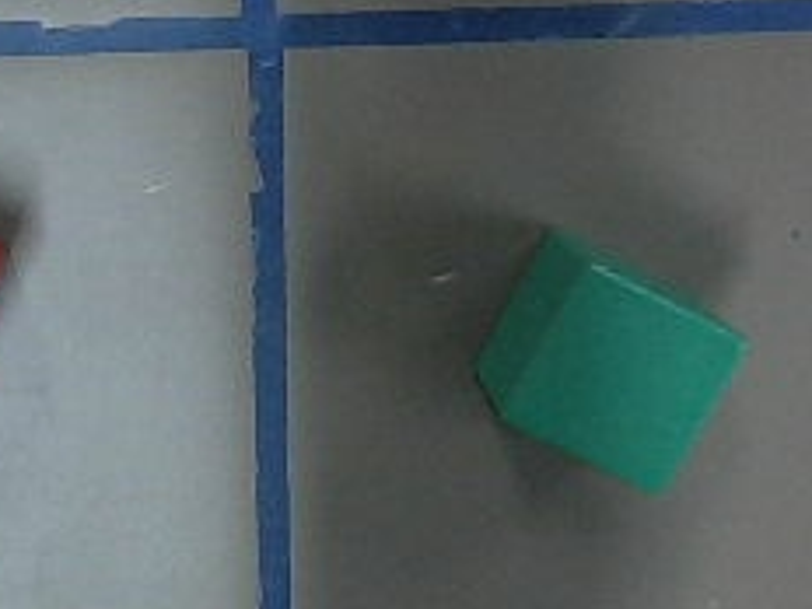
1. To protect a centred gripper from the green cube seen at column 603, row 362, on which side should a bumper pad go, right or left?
Right.
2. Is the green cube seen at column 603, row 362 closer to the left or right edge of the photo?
Right.
